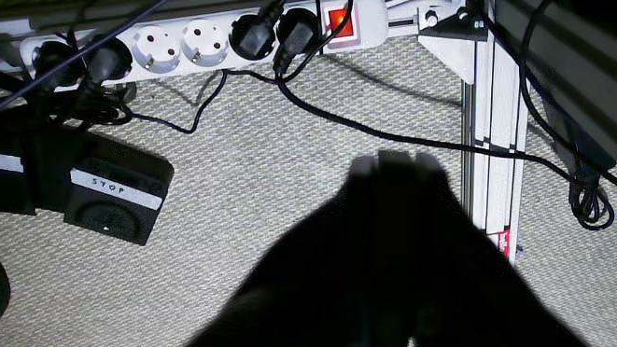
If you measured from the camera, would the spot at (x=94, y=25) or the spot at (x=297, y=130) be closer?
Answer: The spot at (x=94, y=25)
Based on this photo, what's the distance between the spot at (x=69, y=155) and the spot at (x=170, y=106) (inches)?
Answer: 3.9 inches
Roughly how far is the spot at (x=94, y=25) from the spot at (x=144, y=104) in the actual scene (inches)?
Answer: 3.7 inches
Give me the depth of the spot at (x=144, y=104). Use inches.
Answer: 20.7 inches
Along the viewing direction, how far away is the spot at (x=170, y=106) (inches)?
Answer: 20.7 inches
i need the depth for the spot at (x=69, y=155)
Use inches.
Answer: 19.7 inches
